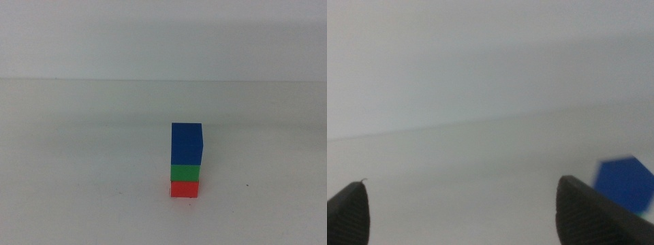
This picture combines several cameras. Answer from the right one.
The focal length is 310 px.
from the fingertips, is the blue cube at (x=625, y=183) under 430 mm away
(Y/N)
Y
